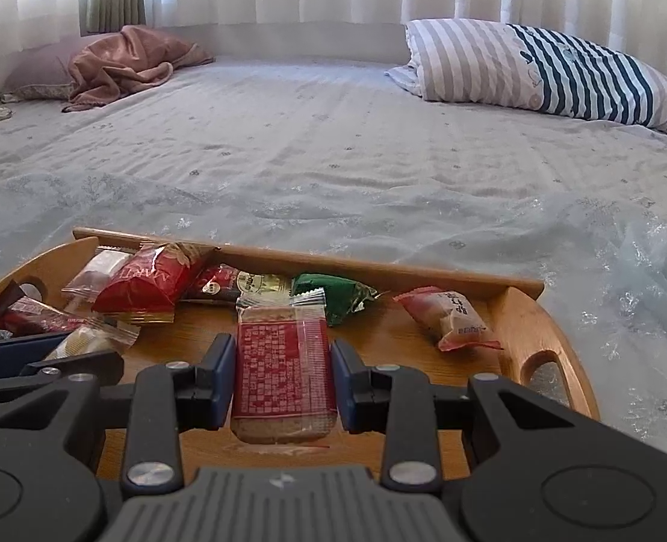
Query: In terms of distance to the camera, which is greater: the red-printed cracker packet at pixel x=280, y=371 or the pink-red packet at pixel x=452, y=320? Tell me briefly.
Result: It's the pink-red packet.
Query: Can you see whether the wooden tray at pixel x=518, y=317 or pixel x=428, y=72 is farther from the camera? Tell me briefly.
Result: Pixel x=428, y=72, I'd say.
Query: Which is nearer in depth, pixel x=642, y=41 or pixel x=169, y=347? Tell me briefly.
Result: That's pixel x=169, y=347.
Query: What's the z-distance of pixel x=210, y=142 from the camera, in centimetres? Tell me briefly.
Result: That's 61.9 cm.
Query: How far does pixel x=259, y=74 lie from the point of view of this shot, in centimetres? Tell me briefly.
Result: I'd estimate 115.2 cm.
